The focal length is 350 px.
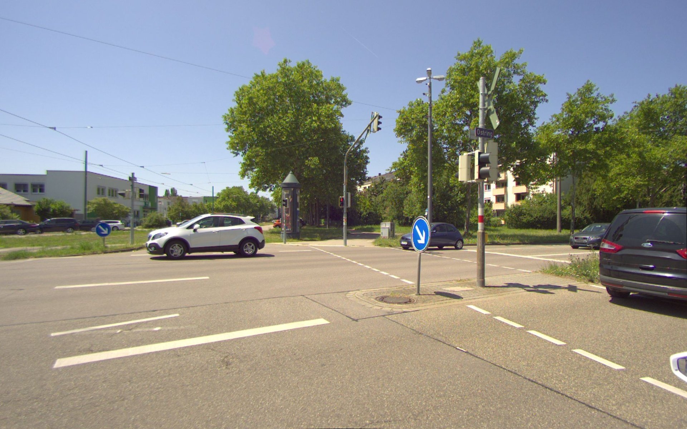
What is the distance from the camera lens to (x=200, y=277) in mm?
8061

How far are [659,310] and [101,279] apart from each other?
34.2ft

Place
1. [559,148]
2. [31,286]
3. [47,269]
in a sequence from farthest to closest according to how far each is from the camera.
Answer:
[559,148] > [47,269] > [31,286]

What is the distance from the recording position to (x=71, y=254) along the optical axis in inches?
501

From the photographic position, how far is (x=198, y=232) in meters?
12.7

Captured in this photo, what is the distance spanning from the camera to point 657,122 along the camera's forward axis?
39.5 meters

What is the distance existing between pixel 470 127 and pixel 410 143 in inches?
781

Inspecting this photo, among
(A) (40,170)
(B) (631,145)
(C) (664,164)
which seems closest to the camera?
(B) (631,145)

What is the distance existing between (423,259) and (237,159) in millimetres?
29407

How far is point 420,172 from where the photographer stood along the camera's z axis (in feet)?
86.8

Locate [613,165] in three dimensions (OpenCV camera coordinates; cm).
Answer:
(2804, -519, 3693)

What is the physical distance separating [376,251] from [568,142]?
24876mm

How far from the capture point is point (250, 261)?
11.0 meters

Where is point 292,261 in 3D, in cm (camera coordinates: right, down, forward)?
(-167, 135, 1107)

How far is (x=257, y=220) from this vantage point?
14037mm

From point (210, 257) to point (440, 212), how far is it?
130ft

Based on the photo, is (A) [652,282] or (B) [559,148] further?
(B) [559,148]

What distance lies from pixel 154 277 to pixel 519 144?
26646 millimetres

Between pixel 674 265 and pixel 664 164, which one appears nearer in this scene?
pixel 674 265

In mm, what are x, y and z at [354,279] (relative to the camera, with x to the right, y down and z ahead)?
(176, 1331, 7821)

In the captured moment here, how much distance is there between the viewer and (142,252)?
13.6 m

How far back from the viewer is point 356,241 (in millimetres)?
21700

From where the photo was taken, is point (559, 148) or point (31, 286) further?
point (559, 148)
